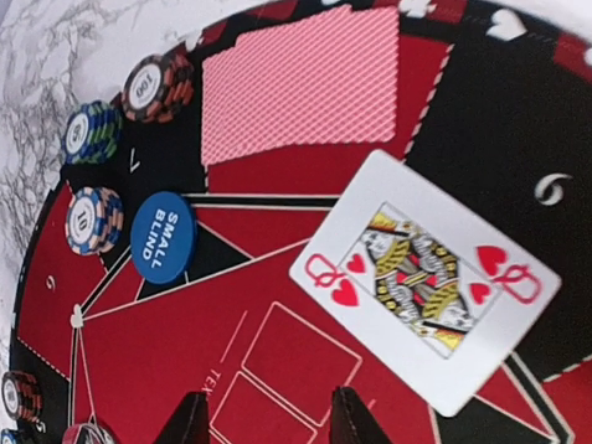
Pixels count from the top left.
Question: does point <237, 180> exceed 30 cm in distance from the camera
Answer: No.

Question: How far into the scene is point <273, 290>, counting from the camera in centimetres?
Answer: 18.3 cm, roughly.

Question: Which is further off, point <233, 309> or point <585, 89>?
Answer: The farther one is point <233, 309>.

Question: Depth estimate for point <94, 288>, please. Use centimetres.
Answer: I'd say 24.5 cm.

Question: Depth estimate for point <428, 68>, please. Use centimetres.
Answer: About 16.1 cm from the camera.

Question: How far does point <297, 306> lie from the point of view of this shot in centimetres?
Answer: The camera is 17.6 cm from point <297, 306>.

